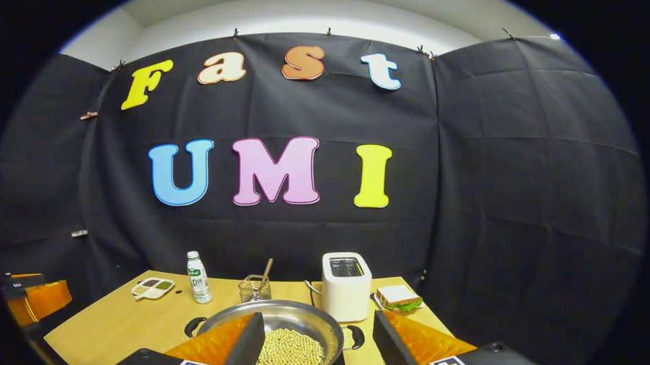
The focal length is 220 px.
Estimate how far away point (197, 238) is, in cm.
92.5
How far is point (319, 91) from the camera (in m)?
0.879
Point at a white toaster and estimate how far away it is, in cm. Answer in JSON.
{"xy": [345, 285], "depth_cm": 53.7}
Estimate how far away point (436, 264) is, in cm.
101.5
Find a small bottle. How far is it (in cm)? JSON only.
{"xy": [197, 277], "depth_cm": 62.4}
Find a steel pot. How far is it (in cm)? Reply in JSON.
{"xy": [297, 323], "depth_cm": 46.8}
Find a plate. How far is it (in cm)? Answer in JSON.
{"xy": [379, 304], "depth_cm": 63.3}
